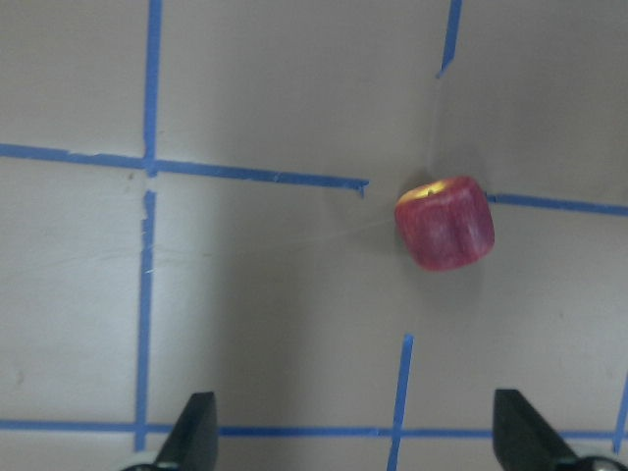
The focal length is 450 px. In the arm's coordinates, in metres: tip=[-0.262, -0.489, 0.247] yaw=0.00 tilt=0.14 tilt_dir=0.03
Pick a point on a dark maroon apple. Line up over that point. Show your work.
Dark maroon apple: pixel (444, 220)
Spot straight below the gripper: (295, 272)
Error right in the picture ≈ 0.111 m
Error up in the picture ≈ 0.048 m
Picture right, in the arm's axes = (cos(yaw), sin(yaw)) = (cos(0.00), sin(0.00)) = (1.000, 0.000)
Picture up, in the arm's axes = (-sin(yaw), cos(yaw)) = (0.000, 1.000)
Move = error right · picture right + error up · picture up = 0.111 · (1.000, 0.000) + 0.048 · (0.000, 1.000) = (0.111, 0.048) m
New position = tip + move = (-0.262, -0.489) + (0.111, 0.048) = (-0.151, -0.441) m
Length of the move = √(0.111² + 0.048²) = 0.121 m
Lined up before moving (within 0.02 m)? 0.121 ≥ 0.02, so no
